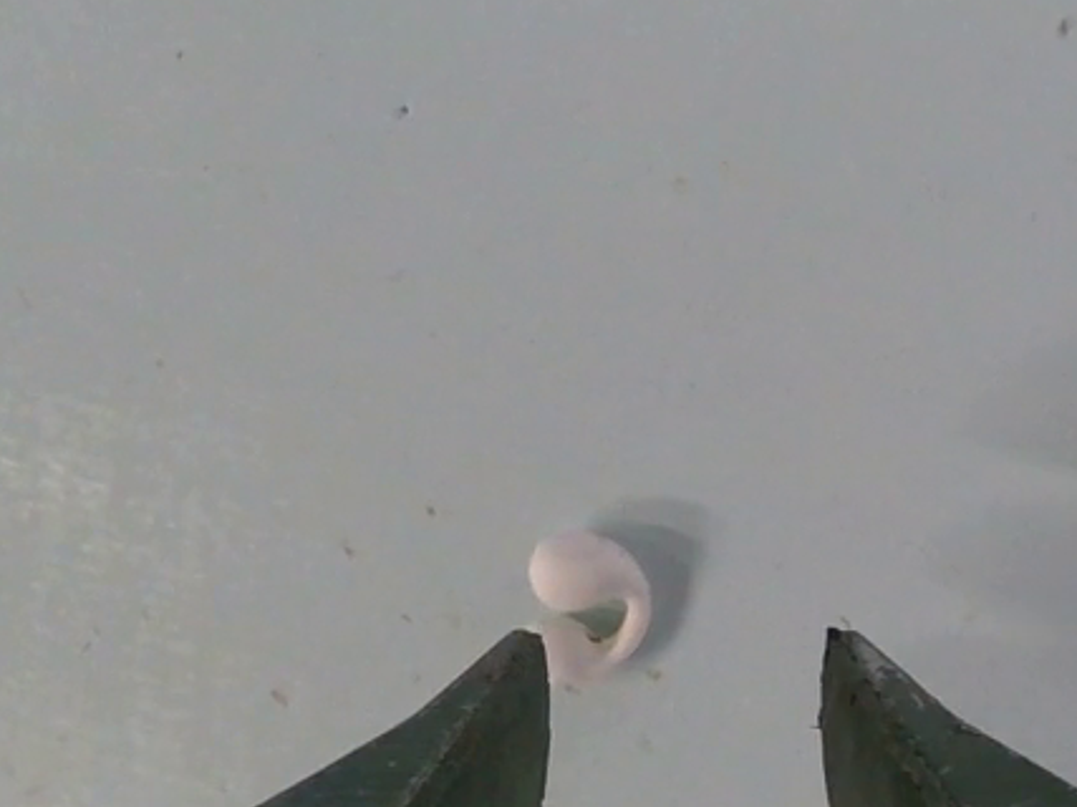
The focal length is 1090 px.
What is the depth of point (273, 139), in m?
0.20
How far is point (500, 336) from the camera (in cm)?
20.0
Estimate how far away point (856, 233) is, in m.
0.18
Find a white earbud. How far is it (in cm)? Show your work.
Pixel: (586, 573)
Edge pixels: (578, 531), (607, 672)
Span in pixels = sqrt((607 - 578)^2 + (672 - 531)^2) = 144 px
Real span: about 2.7 cm
Depth = focal length * real span / span in pixels = 1090 * 2.7 / 144 = 20.4 cm
